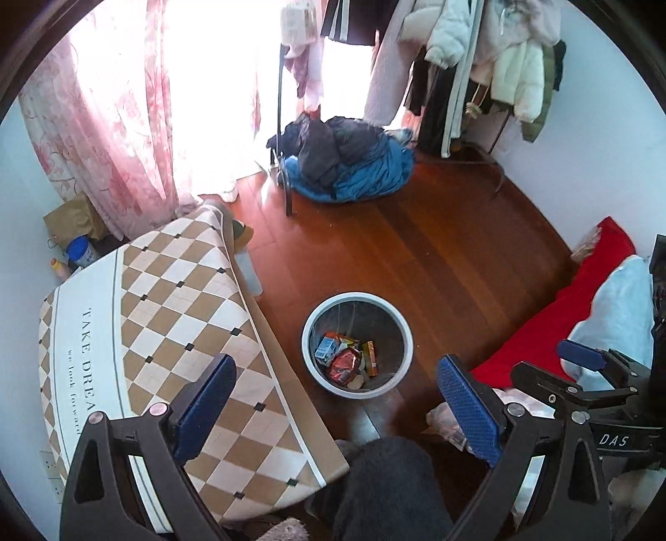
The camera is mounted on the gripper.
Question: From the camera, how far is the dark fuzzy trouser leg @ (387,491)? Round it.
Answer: Estimated at 23 cm.

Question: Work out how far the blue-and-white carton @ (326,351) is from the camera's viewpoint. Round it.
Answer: Somewhere near 66 cm.

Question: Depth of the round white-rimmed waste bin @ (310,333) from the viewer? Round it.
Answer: I'd estimate 56 cm.

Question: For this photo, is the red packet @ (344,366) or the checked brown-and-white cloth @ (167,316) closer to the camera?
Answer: It's the checked brown-and-white cloth.

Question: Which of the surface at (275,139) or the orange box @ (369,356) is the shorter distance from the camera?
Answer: The orange box @ (369,356) sits closer.

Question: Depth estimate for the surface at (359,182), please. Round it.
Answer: Depth: 100 cm.

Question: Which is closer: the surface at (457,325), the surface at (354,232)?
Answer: That's the surface at (457,325).

